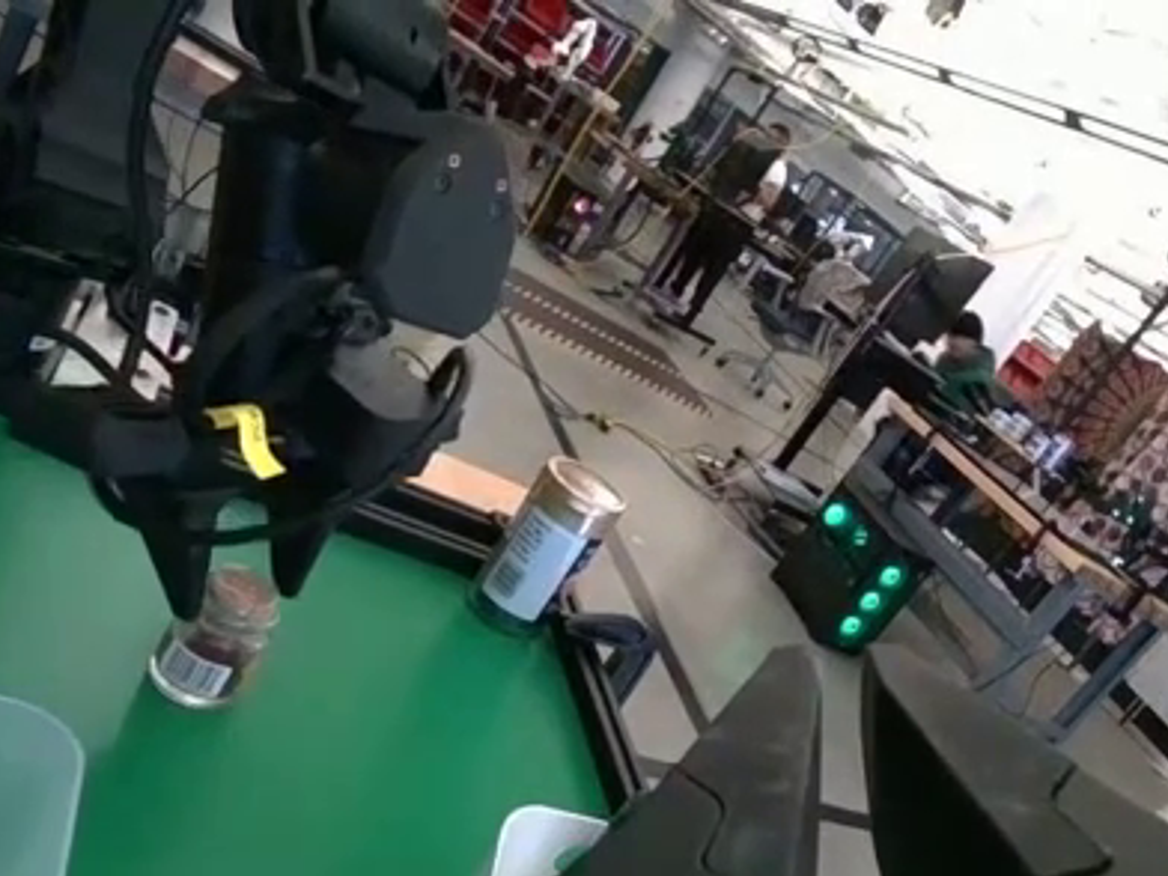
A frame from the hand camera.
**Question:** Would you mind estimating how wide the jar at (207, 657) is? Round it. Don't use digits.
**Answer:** Four centimetres.

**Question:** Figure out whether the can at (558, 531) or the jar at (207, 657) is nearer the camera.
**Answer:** The jar.

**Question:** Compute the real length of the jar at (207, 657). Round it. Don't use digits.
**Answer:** Seven centimetres.

